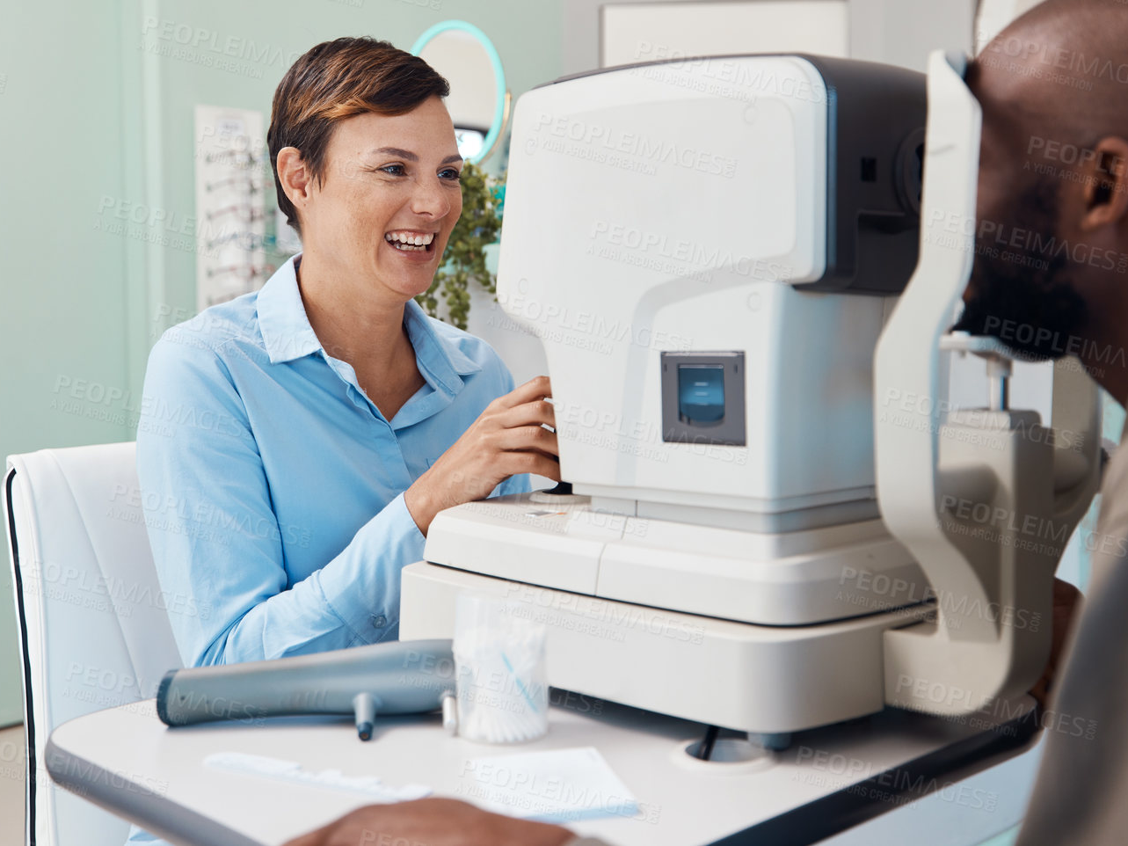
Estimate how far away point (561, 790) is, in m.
0.800
